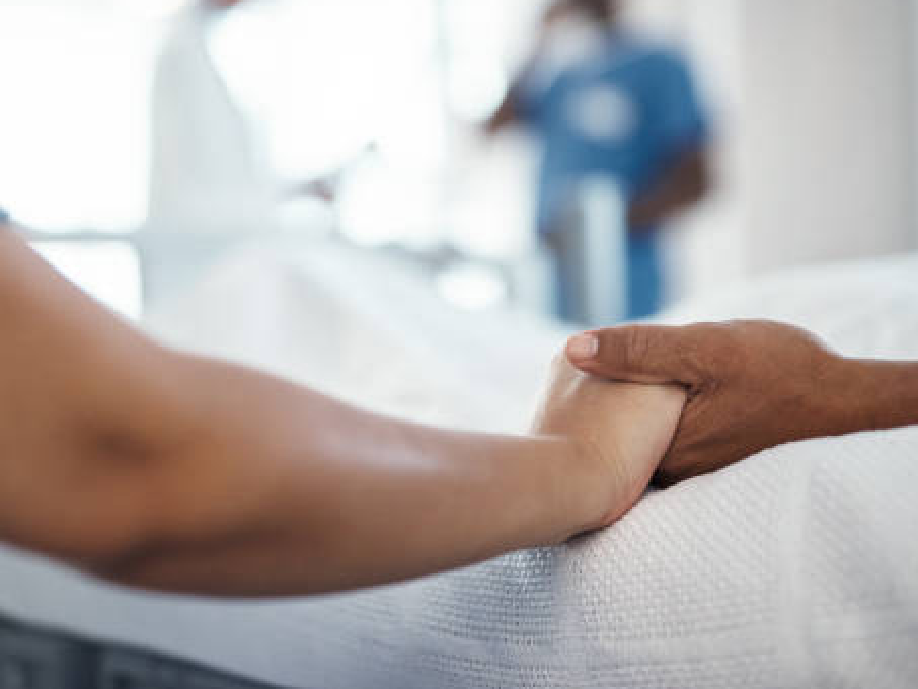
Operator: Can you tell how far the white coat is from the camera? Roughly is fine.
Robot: 11 feet
